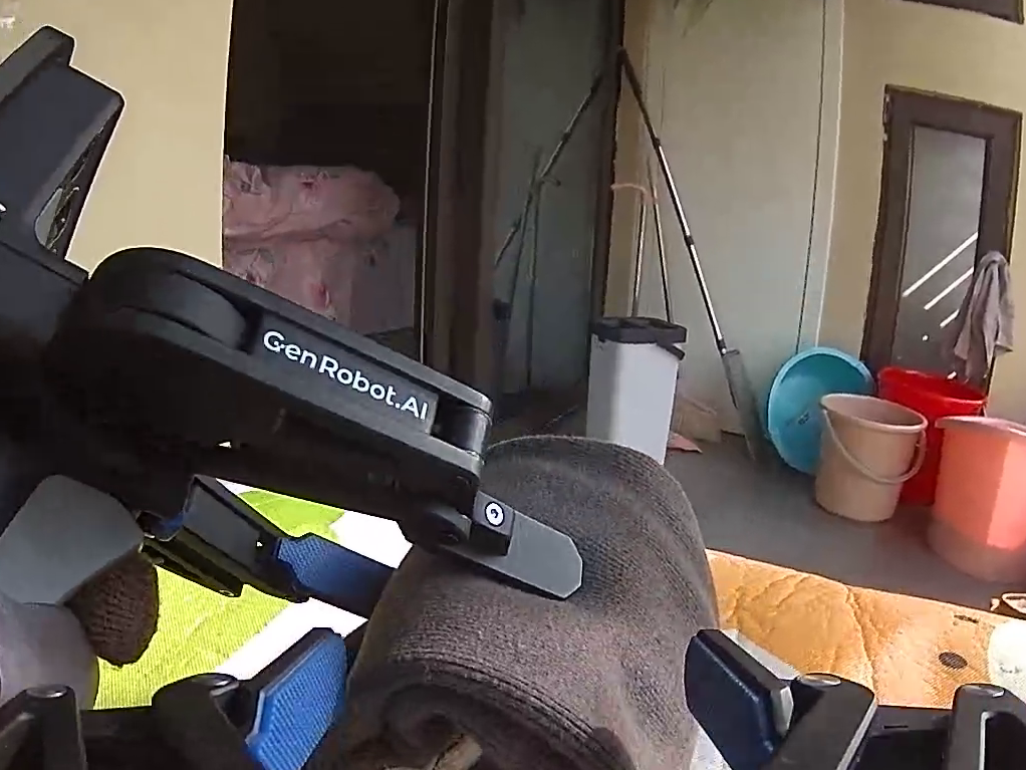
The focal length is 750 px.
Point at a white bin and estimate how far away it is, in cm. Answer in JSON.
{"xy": [635, 355], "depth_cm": 181.6}
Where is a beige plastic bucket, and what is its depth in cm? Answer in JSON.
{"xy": [875, 441], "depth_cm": 162.8}
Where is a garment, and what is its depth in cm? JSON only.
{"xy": [982, 332], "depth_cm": 182.4}
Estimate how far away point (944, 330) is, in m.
1.915
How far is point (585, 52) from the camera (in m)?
2.013
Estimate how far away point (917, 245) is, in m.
1.891
